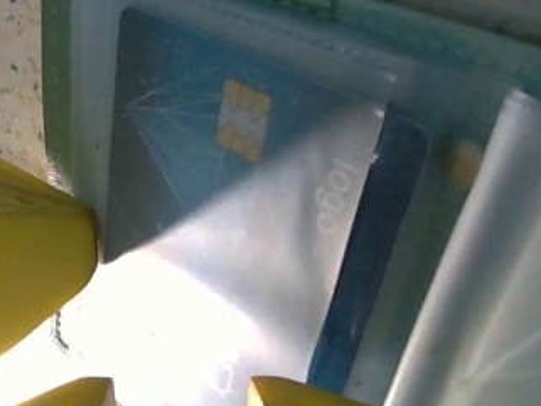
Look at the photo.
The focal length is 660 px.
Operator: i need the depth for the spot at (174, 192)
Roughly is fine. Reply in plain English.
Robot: 11 cm or so.
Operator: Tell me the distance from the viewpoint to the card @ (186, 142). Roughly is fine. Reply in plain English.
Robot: Depth: 10 cm.
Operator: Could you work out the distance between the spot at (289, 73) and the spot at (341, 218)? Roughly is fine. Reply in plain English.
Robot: I get 2 cm.
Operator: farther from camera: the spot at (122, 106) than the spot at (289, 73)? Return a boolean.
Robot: True
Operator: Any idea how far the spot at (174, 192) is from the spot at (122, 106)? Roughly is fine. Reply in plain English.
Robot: I'd say 2 cm.
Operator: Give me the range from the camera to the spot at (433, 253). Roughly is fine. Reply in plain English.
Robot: Its depth is about 9 cm.
